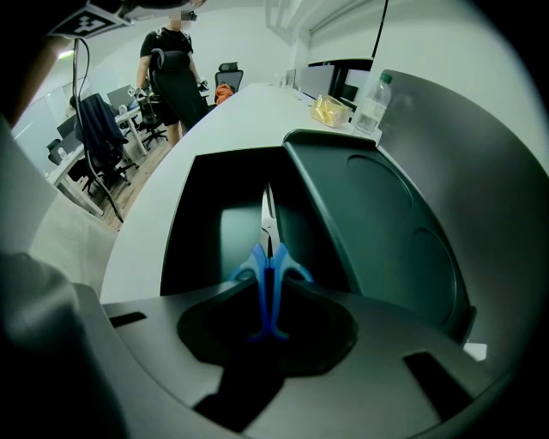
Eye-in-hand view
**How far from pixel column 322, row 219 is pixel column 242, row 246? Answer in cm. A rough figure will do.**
Around 9 centimetres

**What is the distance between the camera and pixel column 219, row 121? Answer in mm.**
Around 339 millimetres

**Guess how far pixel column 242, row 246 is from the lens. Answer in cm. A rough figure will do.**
Around 14 centimetres

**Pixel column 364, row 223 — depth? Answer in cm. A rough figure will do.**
Around 8 centimetres

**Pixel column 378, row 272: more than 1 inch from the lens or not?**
Yes

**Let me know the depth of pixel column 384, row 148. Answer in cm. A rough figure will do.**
Around 30 centimetres

